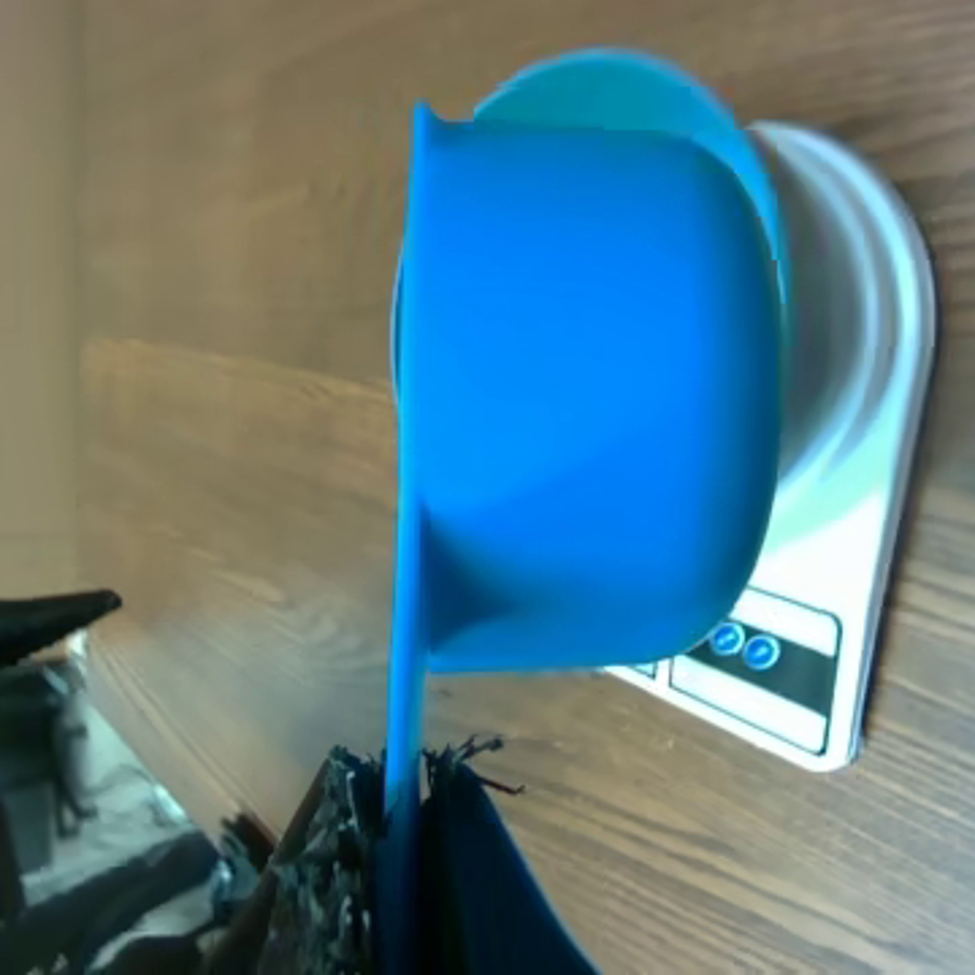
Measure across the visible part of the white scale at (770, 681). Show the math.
Actual size ≈ 20.3 cm
Opposite edges: (729, 731), (874, 175)
Size in pixels = sqrt((874 - 729)^2 + (731 - 175)^2) = 575 px
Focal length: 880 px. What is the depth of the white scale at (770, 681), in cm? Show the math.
Distance from the camera = focal length * actual size / size in pixels = 880 * 20.3 / 575 = 31.1 cm
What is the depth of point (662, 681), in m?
0.360
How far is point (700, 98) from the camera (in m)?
0.226
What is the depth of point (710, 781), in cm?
36.2
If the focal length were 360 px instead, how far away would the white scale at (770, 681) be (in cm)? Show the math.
Distance from the camera = focal length * actual size / size in pixels = 360 * 20.3 / 575 = 12.7 cm
